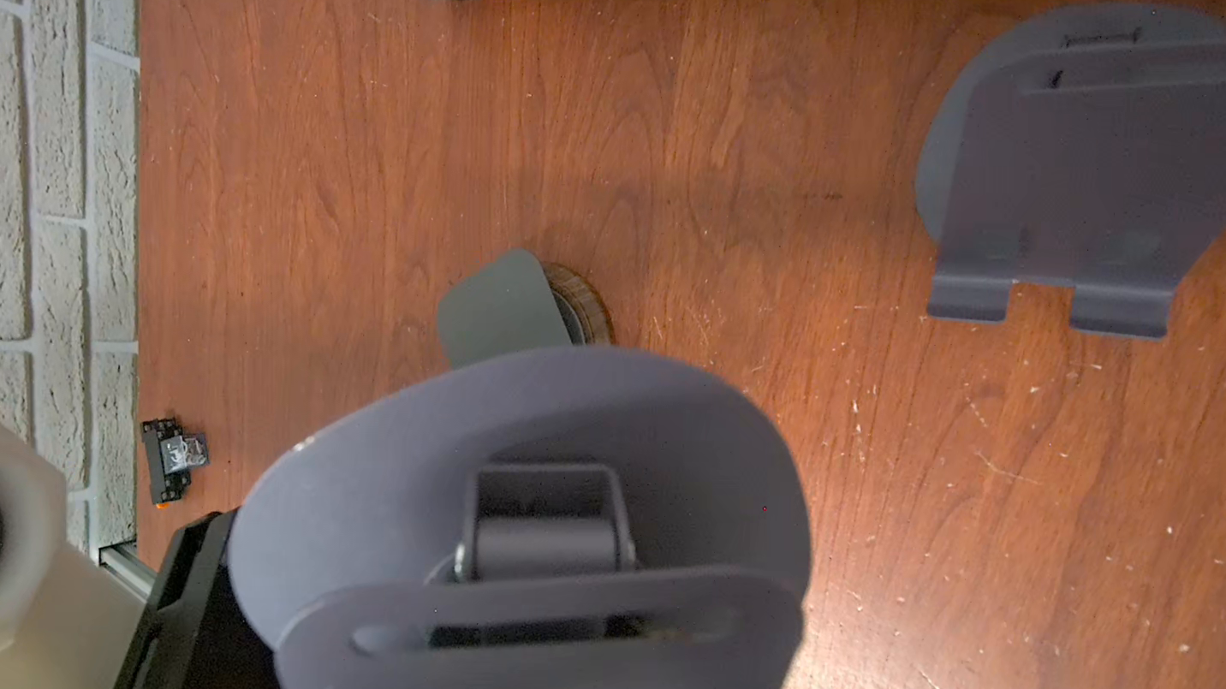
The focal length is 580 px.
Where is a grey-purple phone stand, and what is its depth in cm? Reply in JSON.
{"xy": [1109, 132], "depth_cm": 13.5}
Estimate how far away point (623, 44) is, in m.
0.272
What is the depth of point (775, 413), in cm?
24.9
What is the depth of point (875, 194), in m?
0.223
